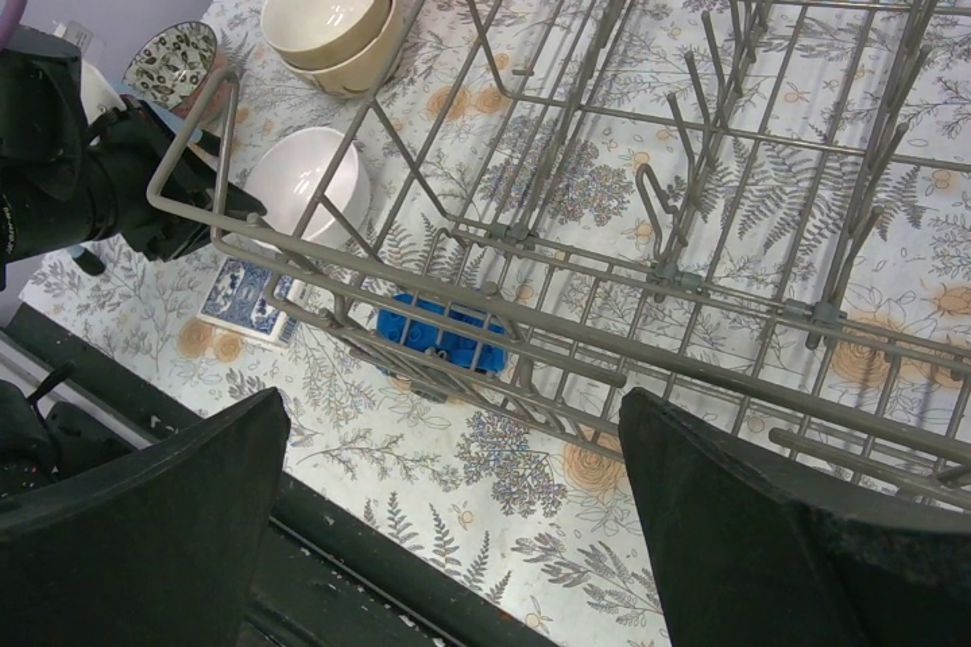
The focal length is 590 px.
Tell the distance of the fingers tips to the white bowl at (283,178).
44 cm away.
